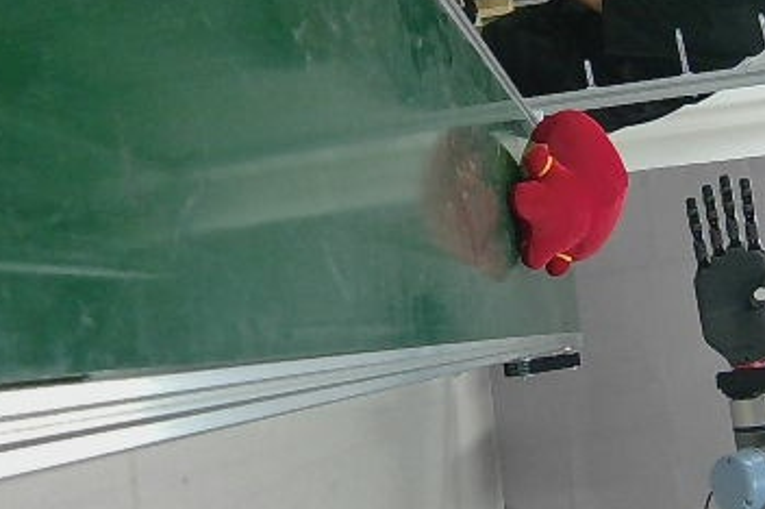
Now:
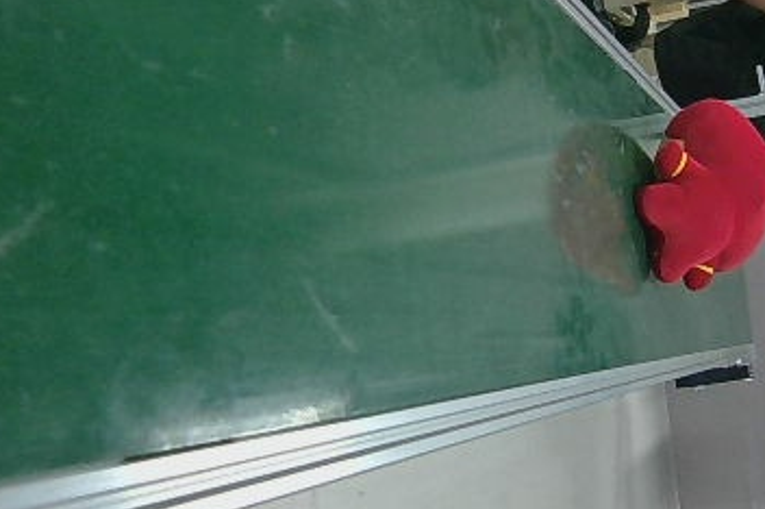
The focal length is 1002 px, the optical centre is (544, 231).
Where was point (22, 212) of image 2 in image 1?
out of view
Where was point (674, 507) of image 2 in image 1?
[499, 499]
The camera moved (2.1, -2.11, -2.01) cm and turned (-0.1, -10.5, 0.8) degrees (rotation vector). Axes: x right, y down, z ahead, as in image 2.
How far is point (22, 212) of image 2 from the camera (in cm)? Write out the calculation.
Same point in image 1: out of view, so can't triangulate
Depth: about 21.7 cm
